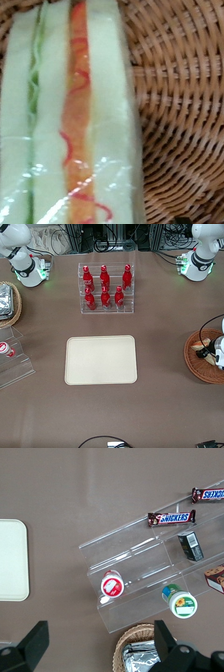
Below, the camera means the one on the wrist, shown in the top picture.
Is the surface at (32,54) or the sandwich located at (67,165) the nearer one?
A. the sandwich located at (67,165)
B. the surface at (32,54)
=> A
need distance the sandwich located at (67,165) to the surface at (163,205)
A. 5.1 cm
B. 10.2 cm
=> B
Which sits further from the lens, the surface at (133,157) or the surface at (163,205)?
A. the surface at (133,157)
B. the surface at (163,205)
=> B
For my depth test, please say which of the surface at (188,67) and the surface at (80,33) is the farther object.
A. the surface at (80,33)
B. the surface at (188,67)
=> B
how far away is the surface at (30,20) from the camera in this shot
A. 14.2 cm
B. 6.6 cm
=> A
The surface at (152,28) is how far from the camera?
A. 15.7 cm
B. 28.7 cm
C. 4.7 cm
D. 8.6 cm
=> A
